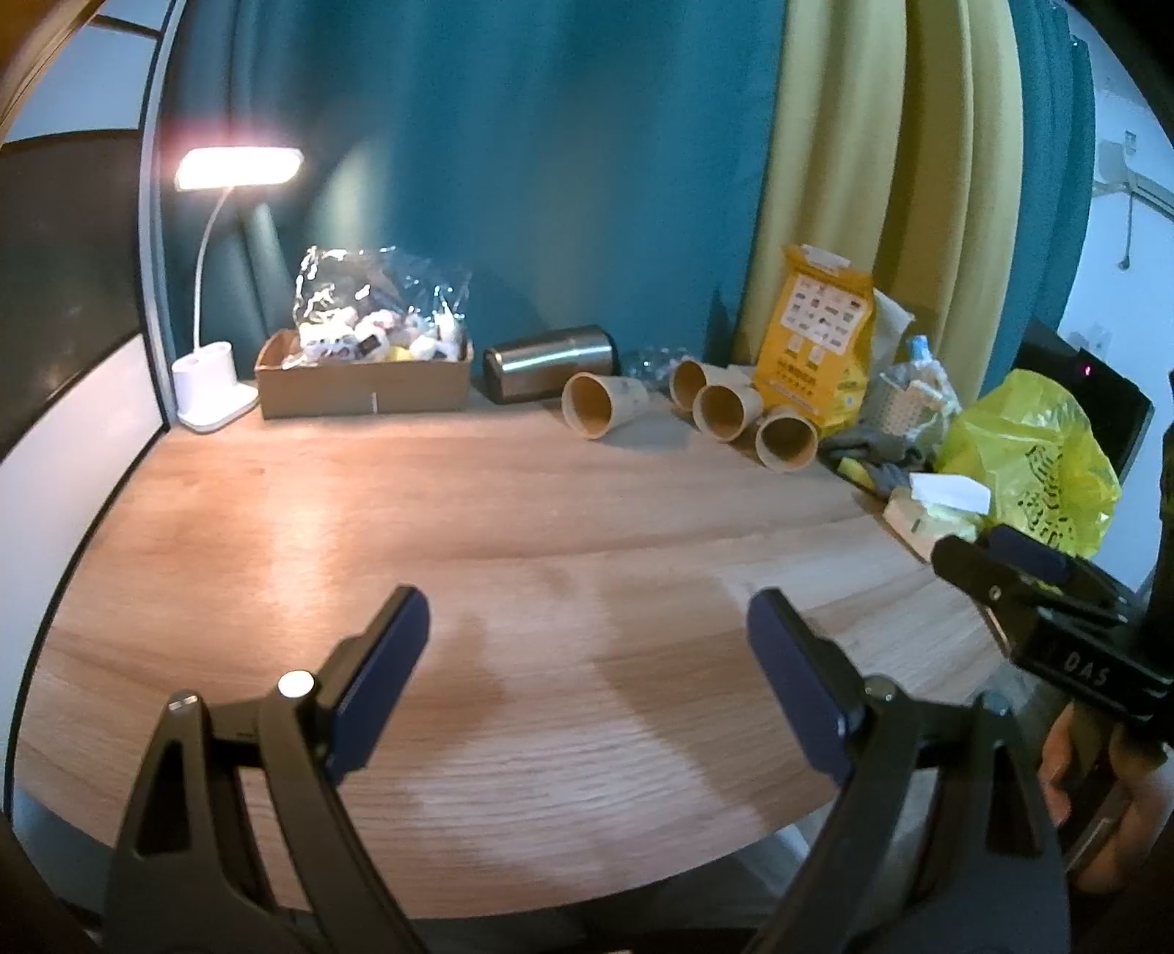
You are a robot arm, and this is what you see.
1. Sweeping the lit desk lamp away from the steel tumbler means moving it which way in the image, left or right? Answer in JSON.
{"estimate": "left"}
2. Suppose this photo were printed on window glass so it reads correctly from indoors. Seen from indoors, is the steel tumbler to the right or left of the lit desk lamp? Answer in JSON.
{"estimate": "right"}
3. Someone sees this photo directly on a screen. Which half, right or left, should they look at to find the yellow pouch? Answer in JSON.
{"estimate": "right"}
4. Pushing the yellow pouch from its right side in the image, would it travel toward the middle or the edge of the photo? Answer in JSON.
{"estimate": "the middle"}
